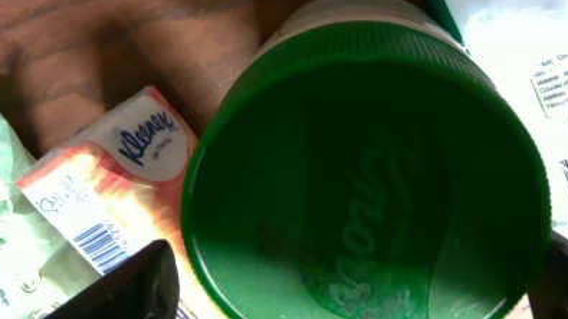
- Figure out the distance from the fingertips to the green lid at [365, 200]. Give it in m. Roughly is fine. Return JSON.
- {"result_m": 0.02}
